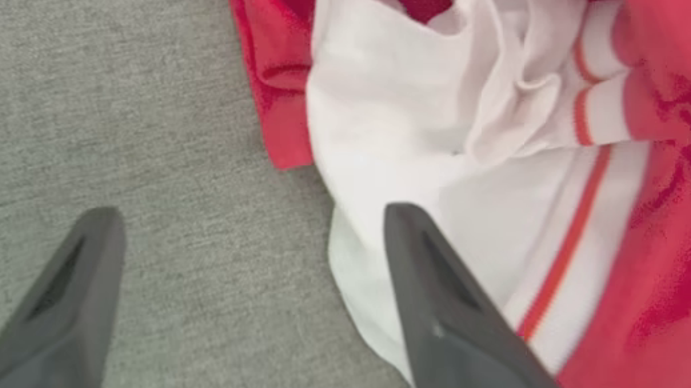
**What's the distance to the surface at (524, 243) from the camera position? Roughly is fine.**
around 170 millimetres

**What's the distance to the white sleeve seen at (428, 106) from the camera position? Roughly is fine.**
around 155 millimetres

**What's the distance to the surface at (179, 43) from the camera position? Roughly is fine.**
around 171 millimetres

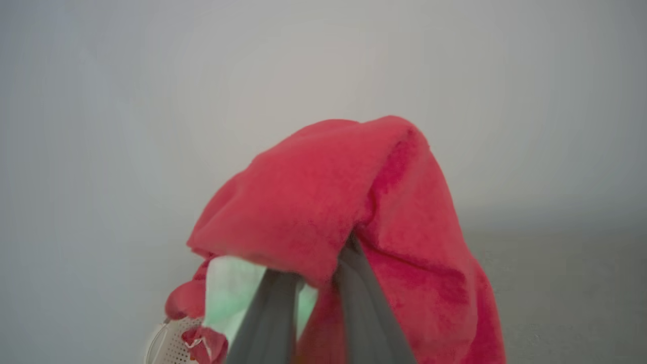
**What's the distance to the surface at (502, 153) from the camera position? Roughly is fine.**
around 477 millimetres

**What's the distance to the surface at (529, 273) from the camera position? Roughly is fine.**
around 418 millimetres

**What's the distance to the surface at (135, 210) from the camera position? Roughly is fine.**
around 552 millimetres

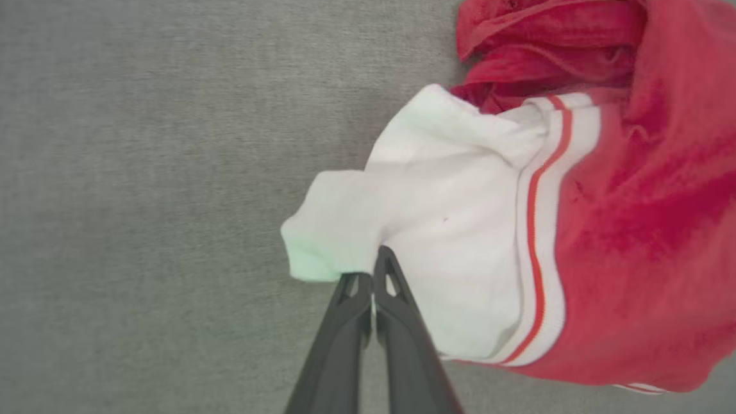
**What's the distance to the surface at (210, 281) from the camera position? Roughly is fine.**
around 154 millimetres

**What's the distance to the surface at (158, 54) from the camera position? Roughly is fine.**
around 159 millimetres

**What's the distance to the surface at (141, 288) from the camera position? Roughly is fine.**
around 150 millimetres

